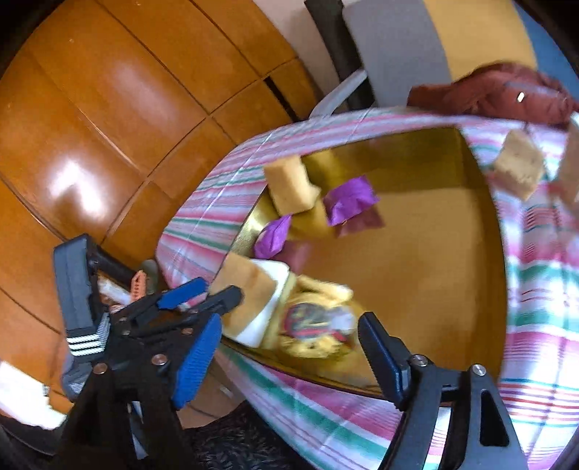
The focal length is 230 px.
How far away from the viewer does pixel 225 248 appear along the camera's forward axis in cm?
38.3

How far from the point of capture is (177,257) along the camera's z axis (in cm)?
48.6

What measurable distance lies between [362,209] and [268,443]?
1.005 feet

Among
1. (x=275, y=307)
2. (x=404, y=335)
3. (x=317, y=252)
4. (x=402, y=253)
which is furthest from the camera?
(x=317, y=252)

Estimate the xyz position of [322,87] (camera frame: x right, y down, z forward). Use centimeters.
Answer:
(21.3, -97.1, 123.3)

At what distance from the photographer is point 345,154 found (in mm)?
295

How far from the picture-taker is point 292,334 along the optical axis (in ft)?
0.484

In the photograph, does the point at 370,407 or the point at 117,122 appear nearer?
the point at 370,407

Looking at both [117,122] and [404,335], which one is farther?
[117,122]

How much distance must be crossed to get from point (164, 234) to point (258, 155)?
1.295 ft

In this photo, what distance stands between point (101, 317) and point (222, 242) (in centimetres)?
30.0

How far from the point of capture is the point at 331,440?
0.121m

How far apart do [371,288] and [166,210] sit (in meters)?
0.836

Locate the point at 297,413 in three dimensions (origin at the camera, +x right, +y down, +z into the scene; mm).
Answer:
(7, 155, 151)

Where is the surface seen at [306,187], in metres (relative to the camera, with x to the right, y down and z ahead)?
(0.023, -0.066, 0.306)

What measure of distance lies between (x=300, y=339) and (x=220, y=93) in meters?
1.063

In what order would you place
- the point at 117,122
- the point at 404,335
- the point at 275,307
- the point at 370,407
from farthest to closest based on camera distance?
the point at 117,122 > the point at 275,307 > the point at 404,335 > the point at 370,407

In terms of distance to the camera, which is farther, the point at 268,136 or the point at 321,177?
the point at 268,136

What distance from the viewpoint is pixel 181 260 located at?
46.2 centimetres

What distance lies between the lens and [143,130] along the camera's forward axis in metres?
0.663

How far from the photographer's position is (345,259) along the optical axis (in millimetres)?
234

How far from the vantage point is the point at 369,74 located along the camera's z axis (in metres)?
0.743

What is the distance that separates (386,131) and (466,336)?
1.115 feet
